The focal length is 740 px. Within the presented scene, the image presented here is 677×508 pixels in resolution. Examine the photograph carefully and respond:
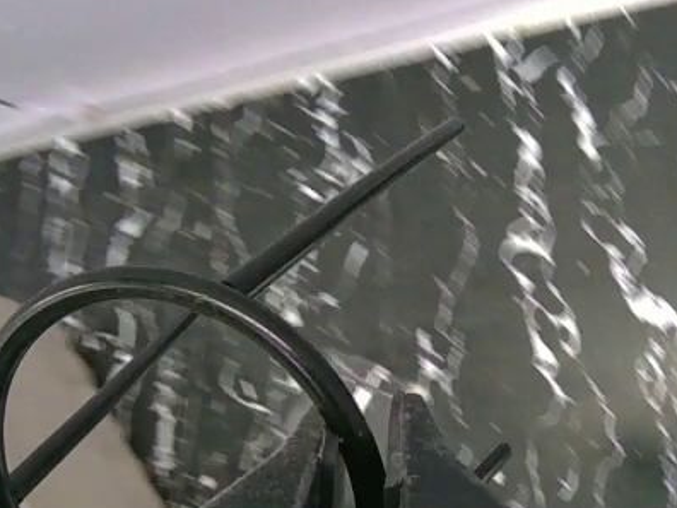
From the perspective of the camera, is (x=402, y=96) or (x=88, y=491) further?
(x=402, y=96)

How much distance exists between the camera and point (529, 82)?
433mm

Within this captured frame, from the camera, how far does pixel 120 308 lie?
20.97 inches

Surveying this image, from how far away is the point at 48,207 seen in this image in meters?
0.583

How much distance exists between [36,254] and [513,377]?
37.4 centimetres

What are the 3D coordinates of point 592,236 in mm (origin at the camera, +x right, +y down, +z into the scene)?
(139, -9, 397)

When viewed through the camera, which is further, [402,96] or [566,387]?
[402,96]

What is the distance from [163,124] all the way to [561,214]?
0.294 metres

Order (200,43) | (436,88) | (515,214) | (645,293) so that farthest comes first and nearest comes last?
(200,43), (436,88), (515,214), (645,293)

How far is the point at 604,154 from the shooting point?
40.4cm

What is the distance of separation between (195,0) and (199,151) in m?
0.101

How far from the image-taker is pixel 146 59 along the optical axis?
1.751 feet

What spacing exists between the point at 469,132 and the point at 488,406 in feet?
0.530

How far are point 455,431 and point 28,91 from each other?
1.322ft

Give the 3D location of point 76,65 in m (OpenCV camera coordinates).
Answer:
(-0.180, -0.129, 0.547)

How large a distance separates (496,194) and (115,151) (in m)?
0.291

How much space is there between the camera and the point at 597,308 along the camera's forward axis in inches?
15.24

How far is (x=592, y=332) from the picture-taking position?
386mm

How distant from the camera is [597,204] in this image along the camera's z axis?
0.400m

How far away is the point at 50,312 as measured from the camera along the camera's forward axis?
5.09 inches

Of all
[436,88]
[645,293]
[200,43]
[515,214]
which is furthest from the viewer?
[200,43]

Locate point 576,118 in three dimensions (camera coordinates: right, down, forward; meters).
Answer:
(0.135, -0.076, 0.416)

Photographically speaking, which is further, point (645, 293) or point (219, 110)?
point (219, 110)
